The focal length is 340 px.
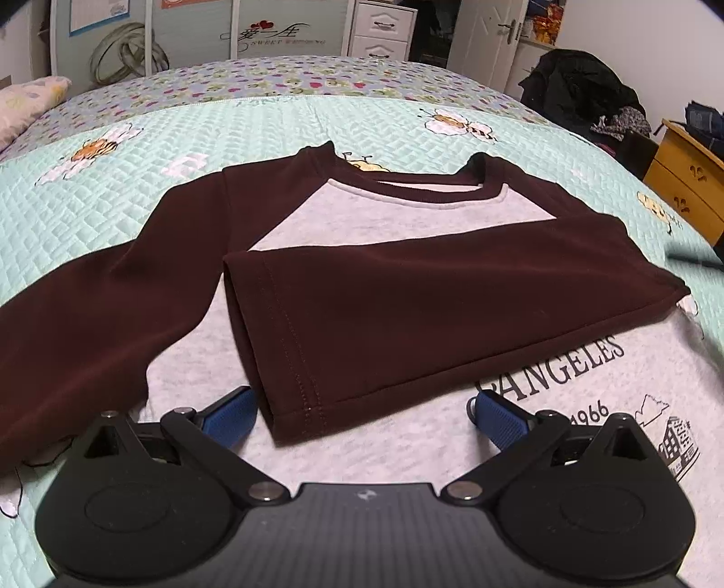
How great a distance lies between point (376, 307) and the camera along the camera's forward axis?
0.159 m

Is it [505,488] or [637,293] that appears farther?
[637,293]

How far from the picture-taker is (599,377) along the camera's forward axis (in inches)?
6.50

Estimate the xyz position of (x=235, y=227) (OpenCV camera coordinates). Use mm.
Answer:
(-84, -55, 204)

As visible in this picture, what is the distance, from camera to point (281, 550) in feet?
0.143

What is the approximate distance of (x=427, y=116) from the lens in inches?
19.15

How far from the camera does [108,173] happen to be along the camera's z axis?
269 mm

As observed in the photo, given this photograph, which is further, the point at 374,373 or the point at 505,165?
the point at 505,165

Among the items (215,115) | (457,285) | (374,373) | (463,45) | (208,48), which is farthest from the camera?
(463,45)

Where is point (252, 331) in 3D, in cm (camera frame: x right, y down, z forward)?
(-4.9, 0.8, 13.9)

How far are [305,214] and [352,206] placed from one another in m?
0.037

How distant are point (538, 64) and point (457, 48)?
1.560m

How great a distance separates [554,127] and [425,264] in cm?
85.4

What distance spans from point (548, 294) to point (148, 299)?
0.761 feet

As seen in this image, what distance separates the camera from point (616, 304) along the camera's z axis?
0.197m

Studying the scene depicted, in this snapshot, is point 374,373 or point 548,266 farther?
point 548,266

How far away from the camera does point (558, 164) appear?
1.497 feet

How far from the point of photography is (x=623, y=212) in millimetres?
384

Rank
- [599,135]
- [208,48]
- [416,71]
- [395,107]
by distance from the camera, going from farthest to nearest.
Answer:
1. [208,48]
2. [599,135]
3. [416,71]
4. [395,107]

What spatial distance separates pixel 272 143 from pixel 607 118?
172.2 cm

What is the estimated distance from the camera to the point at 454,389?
0.496ft

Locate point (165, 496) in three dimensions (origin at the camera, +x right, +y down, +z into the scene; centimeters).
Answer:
(-4.0, 3.7, 5.1)

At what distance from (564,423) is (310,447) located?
93 millimetres
